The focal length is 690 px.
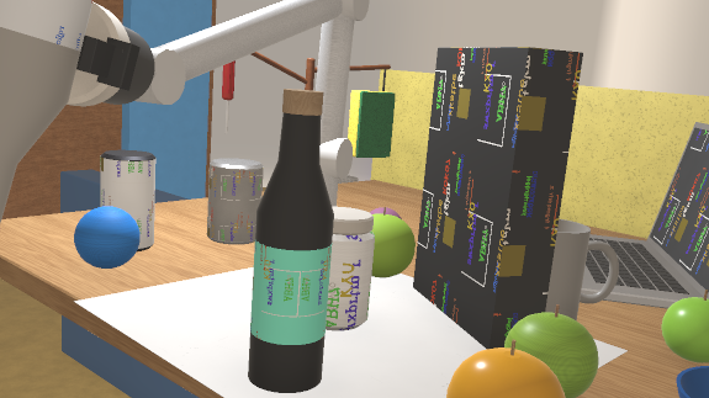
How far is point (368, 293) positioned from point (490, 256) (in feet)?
0.407

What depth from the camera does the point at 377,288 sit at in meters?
0.805

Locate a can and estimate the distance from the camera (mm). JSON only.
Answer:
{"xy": [131, 189], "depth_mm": 851}

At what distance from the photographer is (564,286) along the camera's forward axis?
71.7 cm

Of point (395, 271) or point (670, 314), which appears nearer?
point (670, 314)

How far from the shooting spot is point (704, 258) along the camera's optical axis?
87.7 centimetres

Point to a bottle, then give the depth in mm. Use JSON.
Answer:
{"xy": [17, 46], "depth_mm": 433}

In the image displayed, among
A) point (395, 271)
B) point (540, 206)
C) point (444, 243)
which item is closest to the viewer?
point (540, 206)

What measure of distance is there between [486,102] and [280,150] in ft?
0.781

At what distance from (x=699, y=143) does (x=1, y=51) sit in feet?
3.132

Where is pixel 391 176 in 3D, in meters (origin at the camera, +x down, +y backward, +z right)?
(-0.050, -1.569, 0.085)

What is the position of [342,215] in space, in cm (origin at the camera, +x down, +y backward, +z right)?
(1.6, -66.4, -1.1)

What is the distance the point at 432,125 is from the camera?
778mm

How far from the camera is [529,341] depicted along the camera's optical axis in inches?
21.05

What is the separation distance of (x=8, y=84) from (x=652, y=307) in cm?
72.2

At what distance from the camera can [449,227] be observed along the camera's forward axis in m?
0.731

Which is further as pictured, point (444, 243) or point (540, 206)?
point (444, 243)

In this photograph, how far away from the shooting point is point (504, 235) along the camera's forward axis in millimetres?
626

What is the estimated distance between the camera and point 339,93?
0.913 m
